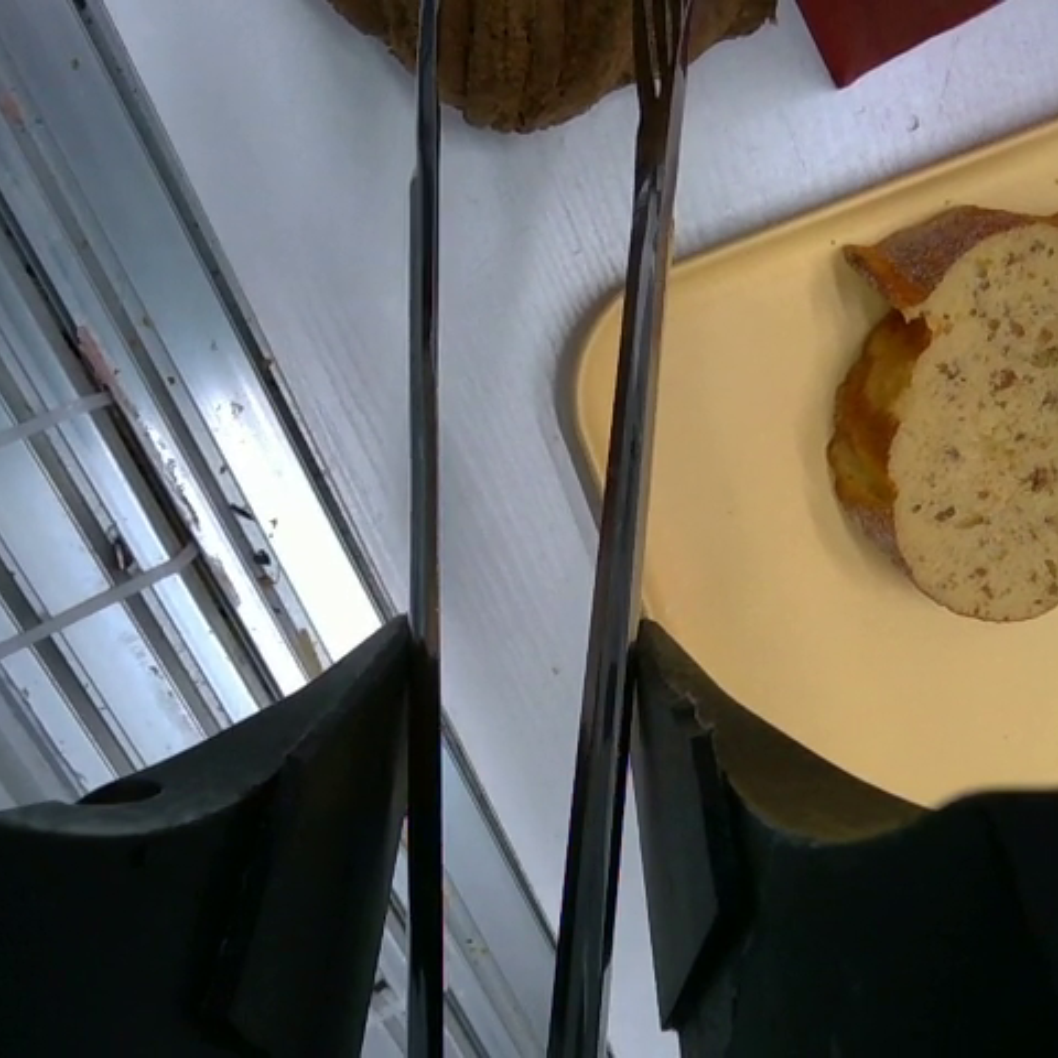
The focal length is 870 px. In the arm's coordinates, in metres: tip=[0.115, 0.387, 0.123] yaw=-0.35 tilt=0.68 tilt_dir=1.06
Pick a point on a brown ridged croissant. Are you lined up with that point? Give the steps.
Brown ridged croissant: pixel (541, 45)
Where the gripper would land if lowered vertically: (493, 518)
Offset right in the image ~ 0.011 m
Offset up in the image ~ 0.121 m
Image right, in the arm's axes = (cos(yaw), sin(yaw)) = (cos(-0.35), sin(-0.35)) = (0.939, -0.343)
Image up, in the arm's axes = (-sin(yaw), cos(yaw)) = (0.343, 0.939)
Move = offset right * image right + offset up * image up = 0.011 * (0.939, -0.343) + 0.121 * (0.343, 0.939) = (0.052, 0.110) m
Goal = tip + move = (0.115, 0.387) + (0.052, 0.110) = (0.167, 0.497) m
Distance to move = sqrt(0.052**2 + 0.110**2) = 0.122 m
Lined up (within 0.02 m)? 0.122 >= 0.02, so no
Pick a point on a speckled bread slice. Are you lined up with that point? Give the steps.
Speckled bread slice: pixel (1034, 422)
Where the gripper would land if lowered vertically: (493, 518)
Offset right in the image ~ 0.149 m
Offset up in the image ~ 0.031 m
Image right, in the arm's axes = (cos(yaw), sin(yaw)) = (cos(-0.35), sin(-0.35)) = (0.939, -0.343)
Image up, in the arm's axes = (-sin(yaw), cos(yaw)) = (0.343, 0.939)
Move = offset right * image right + offset up * image up = 0.149 * (0.939, -0.343) + 0.031 * (0.343, 0.939) = (0.151, -0.022) m
Goal = tip + move = (0.115, 0.387) + (0.151, -0.022) = (0.266, 0.365) m
Distance to move = sqrt(0.151**2 + (-0.022)**2) = 0.153 m
Lined up (within 0.02 m)? 0.153 >= 0.02, so no
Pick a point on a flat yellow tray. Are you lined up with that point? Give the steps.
Flat yellow tray: pixel (737, 620)
Where the gripper would land if lowered vertically: (493, 518)
Offset right in the image ~ 0.075 m
Offset up in the image ~ -0.033 m
Image right, in the arm's axes = (cos(yaw), sin(yaw)) = (cos(-0.35), sin(-0.35)) = (0.939, -0.343)
Image up, in the arm's axes = (-sin(yaw), cos(yaw)) = (0.343, 0.939)
Move = offset right * image right + offset up * image up = 0.075 * (0.939, -0.343) + (-0.033) * (0.343, 0.939) = (0.059, -0.057) m
Goal = tip + move = (0.115, 0.387) + (0.059, -0.057) = (0.174, 0.330) m
Distance to move = sqrt(0.059**2 + (-0.057)**2) = 0.082 m
Lined up (within 0.02 m)? 0.082 >= 0.02, so no
